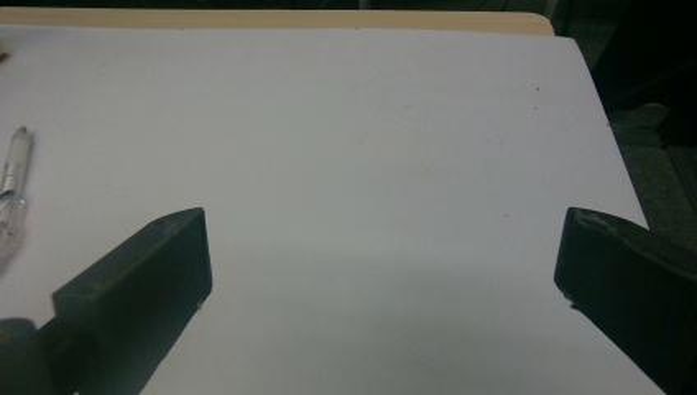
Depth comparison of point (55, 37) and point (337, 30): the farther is point (55, 37).
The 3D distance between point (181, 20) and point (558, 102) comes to 45 cm.
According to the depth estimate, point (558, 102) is 26 cm from the camera.
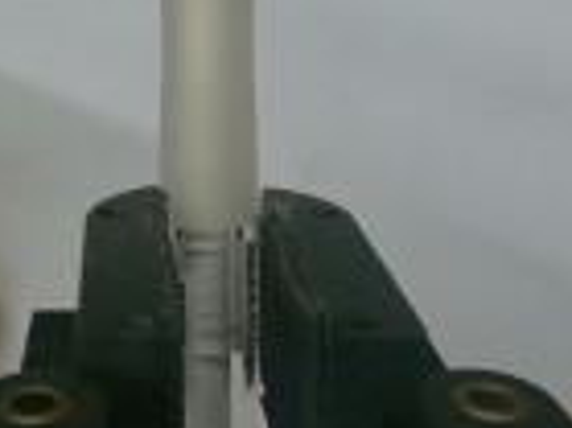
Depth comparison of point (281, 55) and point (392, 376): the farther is point (281, 55).
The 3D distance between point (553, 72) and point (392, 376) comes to 16 cm.
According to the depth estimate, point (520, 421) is 7 cm from the camera.
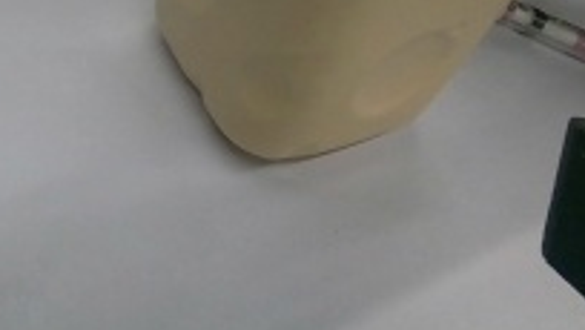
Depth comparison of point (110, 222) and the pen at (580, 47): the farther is the pen at (580, 47).
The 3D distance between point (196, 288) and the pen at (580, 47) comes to 21 cm.
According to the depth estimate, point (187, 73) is 20 cm from the camera.
